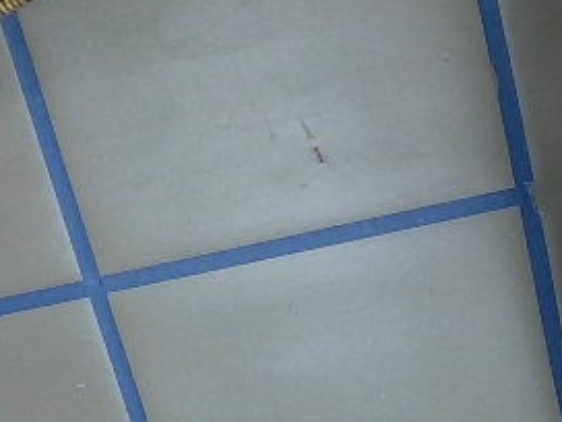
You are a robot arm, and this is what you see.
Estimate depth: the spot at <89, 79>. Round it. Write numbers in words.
twenty inches
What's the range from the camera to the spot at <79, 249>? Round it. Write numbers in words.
twenty-one inches
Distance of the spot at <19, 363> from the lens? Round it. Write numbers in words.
twenty-two inches
